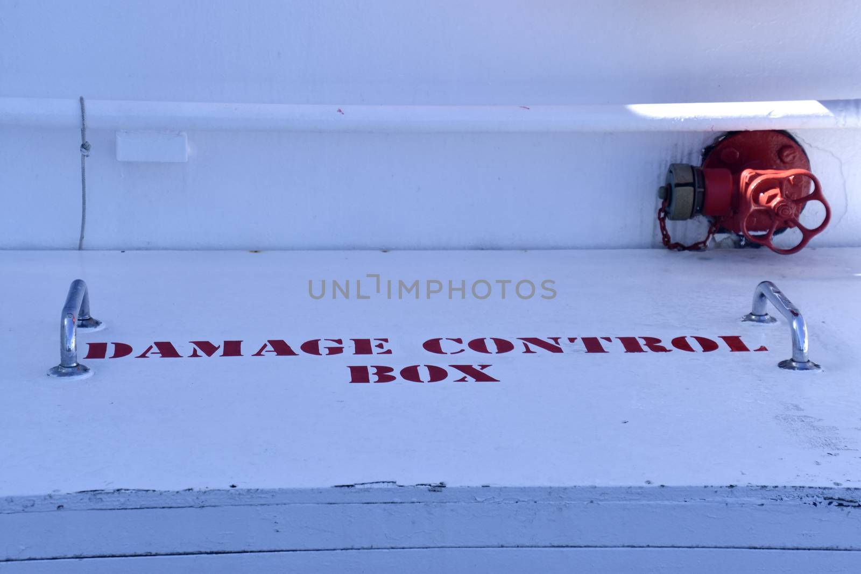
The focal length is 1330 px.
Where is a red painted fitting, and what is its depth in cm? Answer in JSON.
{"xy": [746, 189], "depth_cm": 208.3}
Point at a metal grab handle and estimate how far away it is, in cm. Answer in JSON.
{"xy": [70, 331], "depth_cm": 161.7}
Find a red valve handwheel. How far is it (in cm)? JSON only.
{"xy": [778, 205], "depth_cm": 204.0}
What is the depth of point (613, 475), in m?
1.447
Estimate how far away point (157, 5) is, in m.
2.081
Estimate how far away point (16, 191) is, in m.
2.135
